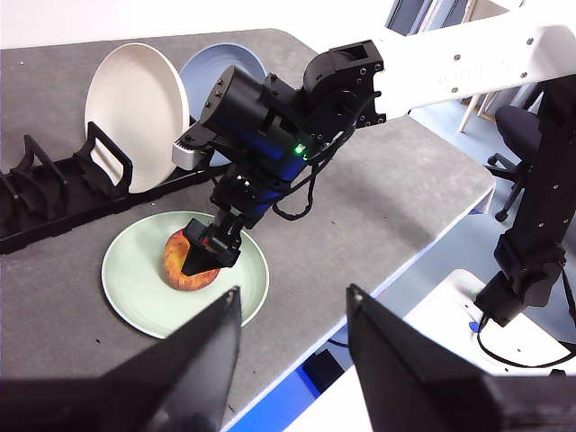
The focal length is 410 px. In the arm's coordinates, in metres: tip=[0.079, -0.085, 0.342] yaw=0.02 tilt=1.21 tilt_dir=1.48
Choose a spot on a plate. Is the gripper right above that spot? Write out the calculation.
Plate: pixel (139, 292)
Where the gripper would land: below the picture
Gap right in the picture ≈ -0.099 m
Gap up in the picture ≈ 0.233 m
Picture right, in the arm's axes = (cos(yaw), sin(yaw)) = (cos(0.02), sin(0.02)) = (1.000, 0.020)
Picture up, in the arm's axes = (-sin(yaw), cos(yaw)) = (-0.020, 1.000)
Move = gap right * picture right + gap up * picture up = -0.099 * (1.000, 0.020) + 0.233 * (-0.020, 1.000) = (-0.104, 0.231) m
New position = tip + move = (0.079, -0.085) + (-0.104, 0.231) = (-0.025, 0.146) m
Length of the move = sqrt((-0.104)^2 + 0.231^2) = 0.253 m
Lined up (within 0.02 m)? 0.253 >= 0.02, so no
